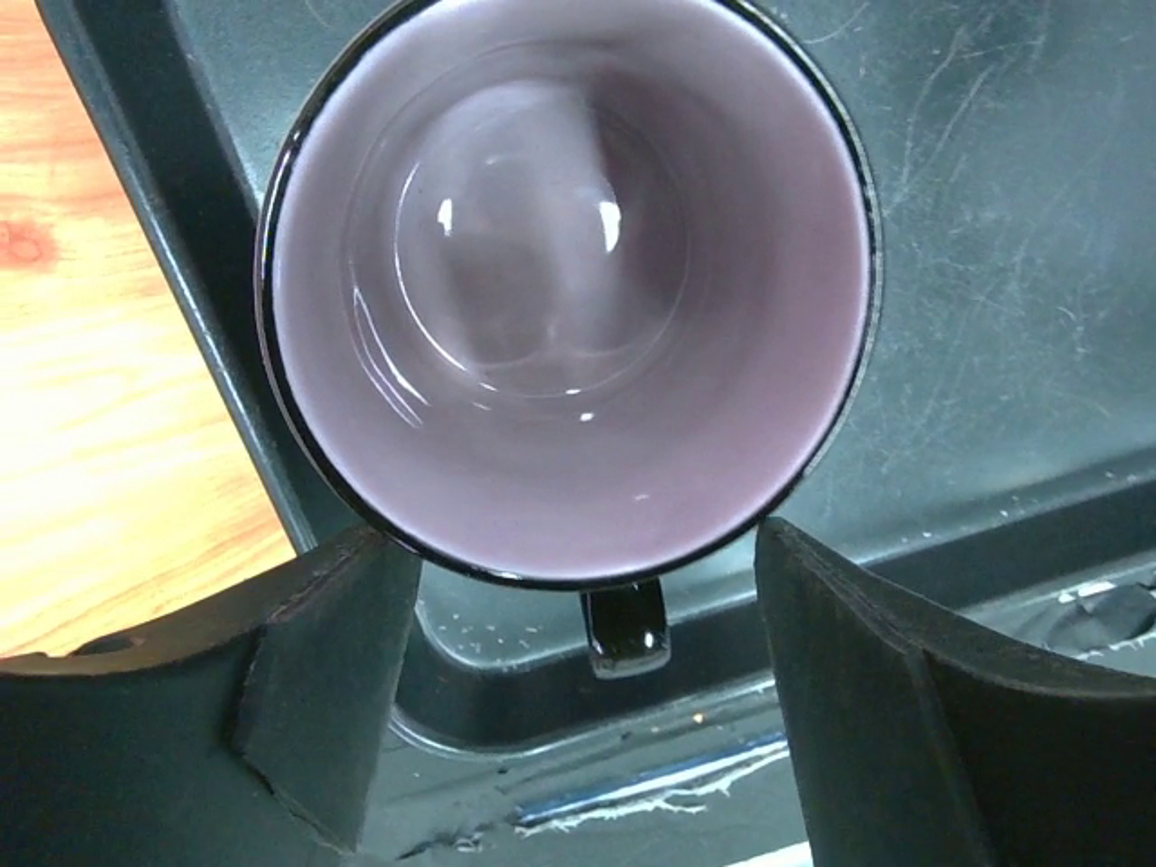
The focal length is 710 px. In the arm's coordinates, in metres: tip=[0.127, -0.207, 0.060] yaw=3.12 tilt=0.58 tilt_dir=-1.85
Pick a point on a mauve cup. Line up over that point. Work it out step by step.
Mauve cup: pixel (568, 275)
Spot straight below the gripper: (585, 527)
Gap right in the image ≈ 0.001 m
Gap up in the image ≈ 0.049 m
Image right, in the arm's axes = (cos(yaw), sin(yaw)) = (cos(3.12), sin(3.12)) = (-1.000, 0.022)
Image up, in the arm's axes = (-sin(yaw), cos(yaw)) = (-0.022, -1.000)
Move = gap right · image right + gap up · image up = 0.001 · (-1.000, 0.022) + 0.049 · (-0.022, -1.000) = (-0.002, -0.049) m
Target = tip + move = (0.127, -0.207) + (-0.002, -0.049) = (0.125, -0.256) m
Length of the move = √((-0.002)² + (-0.049)²) = 0.049 m
Lined up before the move (within 0.02 m)? 0.049 ≥ 0.02, so no
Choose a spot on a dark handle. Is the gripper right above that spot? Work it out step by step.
Dark handle: pixel (627, 636)
Spot straight below the gripper: (585, 527)
Gap right in the image ≈ 0.004 m
Gap up in the image ≈ -0.010 m
Image right, in the arm's axes = (cos(yaw), sin(yaw)) = (cos(3.12), sin(3.12)) = (-1.000, 0.022)
Image up, in the arm's axes = (-sin(yaw), cos(yaw)) = (-0.022, -1.000)
Move = gap right · image right + gap up · image up = 0.004 · (-1.000, 0.022) + (-0.010) · (-0.022, -1.000) = (-0.004, 0.010) m
Target = tip + move = (0.127, -0.207) + (-0.004, 0.010) = (0.123, -0.197) m
Length of the move = √((-0.004)² + 0.010²) = 0.011 m
Lined up (within 0.02 m)? 0.011 < 0.02, so yes
